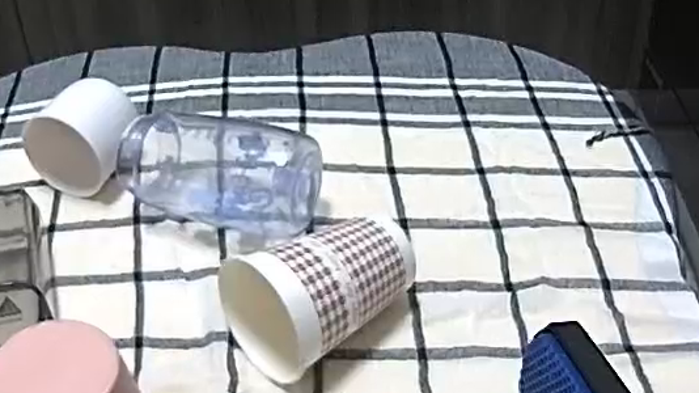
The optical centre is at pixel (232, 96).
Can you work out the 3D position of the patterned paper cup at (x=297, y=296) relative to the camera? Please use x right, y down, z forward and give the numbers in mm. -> 26, 89, 395
